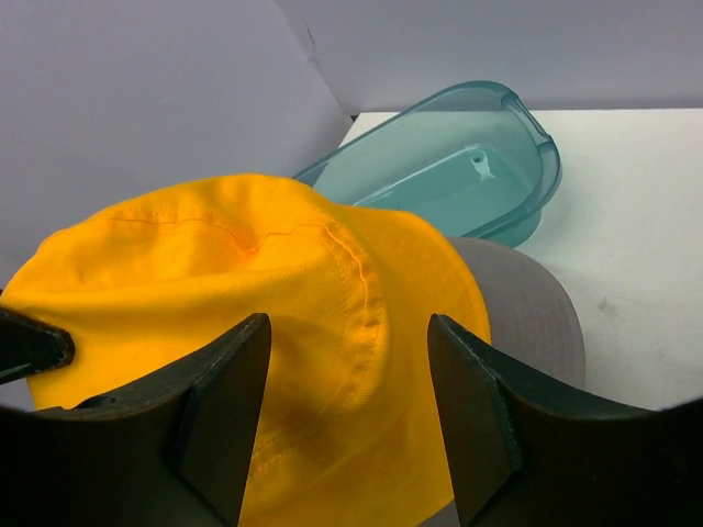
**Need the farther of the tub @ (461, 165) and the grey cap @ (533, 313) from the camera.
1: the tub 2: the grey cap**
1: the tub

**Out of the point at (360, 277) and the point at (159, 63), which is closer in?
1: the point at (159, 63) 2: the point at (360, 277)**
2: the point at (360, 277)

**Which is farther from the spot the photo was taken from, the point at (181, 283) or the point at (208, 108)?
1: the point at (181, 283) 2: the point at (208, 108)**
2: the point at (208, 108)

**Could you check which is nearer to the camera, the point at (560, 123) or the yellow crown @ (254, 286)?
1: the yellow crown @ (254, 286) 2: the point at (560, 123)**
1: the yellow crown @ (254, 286)

